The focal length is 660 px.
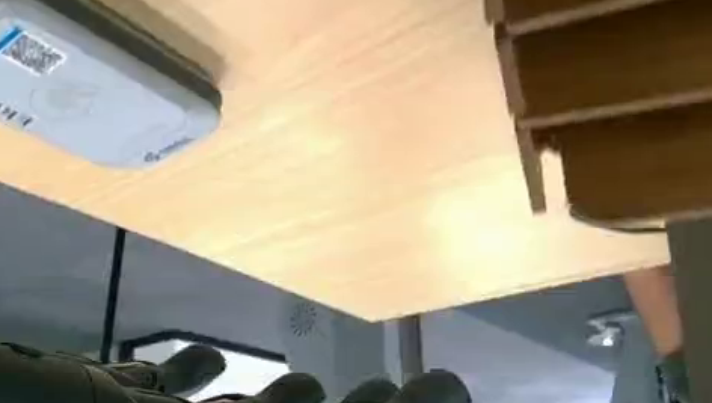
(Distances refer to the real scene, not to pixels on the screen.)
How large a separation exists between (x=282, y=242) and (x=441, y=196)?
13.7 cm

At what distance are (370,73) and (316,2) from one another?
5.7cm

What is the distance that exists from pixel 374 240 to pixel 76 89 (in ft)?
0.97

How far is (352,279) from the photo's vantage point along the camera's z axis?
61.5 centimetres

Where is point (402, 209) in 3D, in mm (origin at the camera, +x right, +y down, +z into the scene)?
(33, 6, 483)

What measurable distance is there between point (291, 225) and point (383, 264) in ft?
0.38

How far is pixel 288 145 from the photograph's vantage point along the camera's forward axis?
396 mm

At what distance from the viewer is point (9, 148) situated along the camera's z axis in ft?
1.25

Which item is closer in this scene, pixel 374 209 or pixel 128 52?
pixel 128 52

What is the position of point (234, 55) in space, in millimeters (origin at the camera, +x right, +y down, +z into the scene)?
(-59, -71, 317)

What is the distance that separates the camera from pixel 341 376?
1.49 metres

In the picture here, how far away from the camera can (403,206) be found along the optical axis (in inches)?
18.88

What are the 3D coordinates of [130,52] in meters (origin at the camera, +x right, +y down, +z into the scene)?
(-0.100, -0.066, 0.284)

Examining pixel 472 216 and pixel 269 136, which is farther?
pixel 472 216

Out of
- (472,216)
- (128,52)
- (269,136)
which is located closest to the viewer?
(128,52)

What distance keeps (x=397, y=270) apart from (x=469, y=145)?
21.8cm

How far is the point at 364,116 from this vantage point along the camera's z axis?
0.37m

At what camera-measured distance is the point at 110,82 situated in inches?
11.27

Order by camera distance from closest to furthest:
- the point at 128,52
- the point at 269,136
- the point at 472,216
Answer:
the point at 128,52 → the point at 269,136 → the point at 472,216

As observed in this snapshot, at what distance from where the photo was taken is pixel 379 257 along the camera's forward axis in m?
0.57

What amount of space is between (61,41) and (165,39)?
5.4 cm

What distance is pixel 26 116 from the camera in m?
0.30
